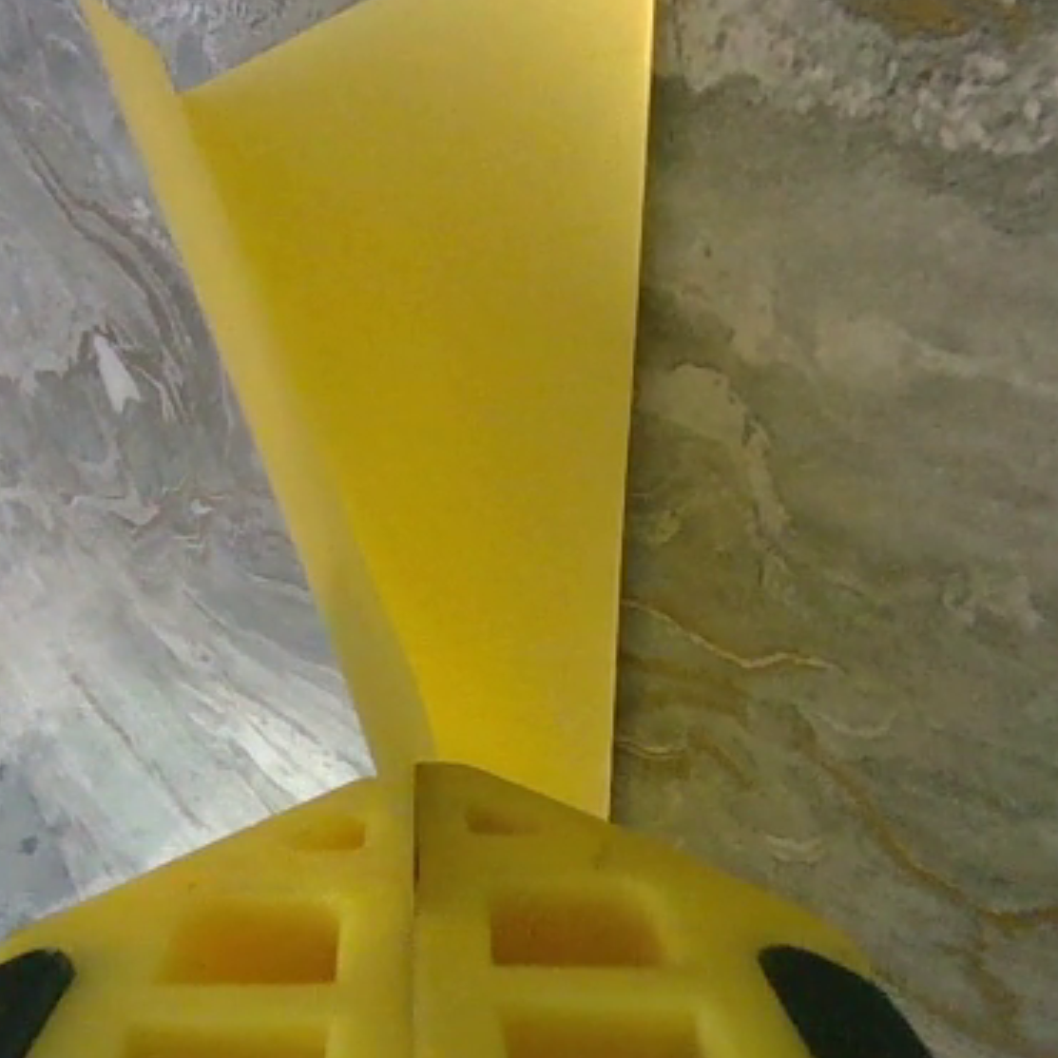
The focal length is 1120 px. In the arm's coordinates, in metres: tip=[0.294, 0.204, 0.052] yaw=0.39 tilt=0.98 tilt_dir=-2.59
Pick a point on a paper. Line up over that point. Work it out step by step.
Paper: pixel (457, 292)
Going straight down, the gripper lands at: (720, 640)
Error right in the picture ≈ -0.036 m
Error up in the picture ≈ 0.026 m
Picture right, in the arm's axes = (cos(yaw), sin(yaw)) = (cos(0.39), sin(0.39)) = (0.925, 0.380)
Picture up, in the arm's axes = (-sin(yaw), cos(yaw)) = (-0.380, 0.925)
Move = error right × picture right + error up × picture up = -0.036 × (0.925, 0.380) + 0.026 × (-0.380, 0.925) = (-0.043, 0.010) m
Goal = tip + move = (0.294, 0.204) + (-0.043, 0.010) = (0.251, 0.214) m
Distance to move = √((-0.043)² + 0.010²) = 0.044 m
Lined up before the move (within 0.02 m)? 0.044 ≥ 0.02, so no
